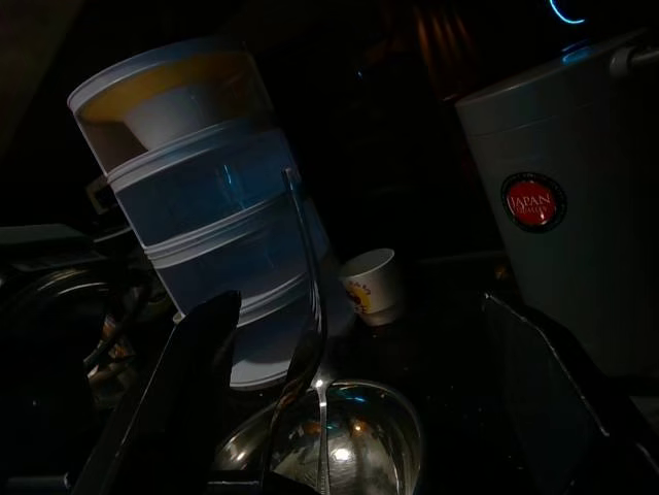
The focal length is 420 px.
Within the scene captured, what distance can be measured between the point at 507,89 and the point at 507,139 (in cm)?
3.4

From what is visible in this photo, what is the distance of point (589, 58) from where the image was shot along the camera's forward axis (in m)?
0.251

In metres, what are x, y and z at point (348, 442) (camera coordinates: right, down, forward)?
(0.014, 0.146, 0.284)

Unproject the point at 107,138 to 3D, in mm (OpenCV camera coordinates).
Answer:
(-260, -110, 485)

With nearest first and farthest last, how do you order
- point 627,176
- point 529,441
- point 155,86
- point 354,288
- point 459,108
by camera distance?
1. point 529,441
2. point 627,176
3. point 459,108
4. point 155,86
5. point 354,288

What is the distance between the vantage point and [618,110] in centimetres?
25.8

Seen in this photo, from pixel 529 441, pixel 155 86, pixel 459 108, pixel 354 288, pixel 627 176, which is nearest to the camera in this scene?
pixel 529 441

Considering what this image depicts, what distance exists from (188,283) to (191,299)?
0.078 feet

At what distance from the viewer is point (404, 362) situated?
1.489 ft

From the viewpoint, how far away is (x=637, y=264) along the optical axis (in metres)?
0.286

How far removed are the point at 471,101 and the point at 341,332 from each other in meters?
0.338

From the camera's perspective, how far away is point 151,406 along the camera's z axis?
0.066 m

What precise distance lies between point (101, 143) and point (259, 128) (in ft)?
0.608

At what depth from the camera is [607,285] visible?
29.5 cm

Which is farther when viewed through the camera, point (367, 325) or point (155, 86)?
point (367, 325)

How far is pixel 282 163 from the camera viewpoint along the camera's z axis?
0.536 metres

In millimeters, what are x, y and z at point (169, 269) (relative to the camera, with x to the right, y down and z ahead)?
(-190, 44, 491)

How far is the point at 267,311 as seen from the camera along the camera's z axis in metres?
0.500

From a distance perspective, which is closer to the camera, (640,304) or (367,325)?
(640,304)

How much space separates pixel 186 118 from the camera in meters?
0.468

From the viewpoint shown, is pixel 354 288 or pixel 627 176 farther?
pixel 354 288

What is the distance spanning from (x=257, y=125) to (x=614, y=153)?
37.4cm

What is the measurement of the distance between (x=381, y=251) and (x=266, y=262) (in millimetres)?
164
